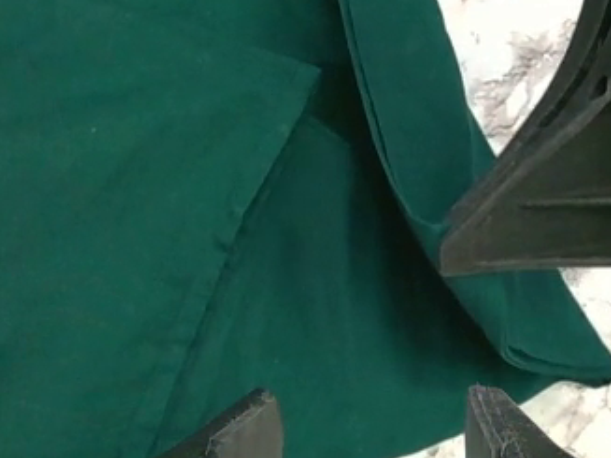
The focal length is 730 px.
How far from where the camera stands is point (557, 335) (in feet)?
1.190

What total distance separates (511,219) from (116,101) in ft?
0.528

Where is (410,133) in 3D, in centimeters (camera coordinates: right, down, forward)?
(4.9, -4.4, 34.7)

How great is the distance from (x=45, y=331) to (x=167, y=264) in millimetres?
52

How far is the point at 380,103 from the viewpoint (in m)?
0.345

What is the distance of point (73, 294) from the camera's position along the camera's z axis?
28.3 cm

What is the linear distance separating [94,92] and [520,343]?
217 mm

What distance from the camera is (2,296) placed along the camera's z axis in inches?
10.70

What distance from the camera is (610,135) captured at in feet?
0.792

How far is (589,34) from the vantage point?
25.0 cm

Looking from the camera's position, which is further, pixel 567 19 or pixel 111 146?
pixel 567 19

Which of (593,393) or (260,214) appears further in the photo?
(593,393)

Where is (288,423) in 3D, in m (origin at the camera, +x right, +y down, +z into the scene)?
(-0.007, 0.080, 0.300)

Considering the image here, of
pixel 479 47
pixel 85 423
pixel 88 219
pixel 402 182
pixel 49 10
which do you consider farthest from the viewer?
pixel 479 47

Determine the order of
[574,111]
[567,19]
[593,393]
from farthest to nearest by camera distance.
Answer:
[567,19] → [593,393] → [574,111]

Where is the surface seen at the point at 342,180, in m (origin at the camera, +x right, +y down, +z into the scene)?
(0.018, -0.022, 0.340)

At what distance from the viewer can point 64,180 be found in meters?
0.291

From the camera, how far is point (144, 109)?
30.9 centimetres

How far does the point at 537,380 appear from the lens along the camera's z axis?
370mm

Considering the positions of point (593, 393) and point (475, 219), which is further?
point (593, 393)

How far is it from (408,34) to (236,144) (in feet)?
0.360

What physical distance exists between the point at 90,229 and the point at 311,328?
0.097 m

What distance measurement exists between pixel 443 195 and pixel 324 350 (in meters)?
0.092
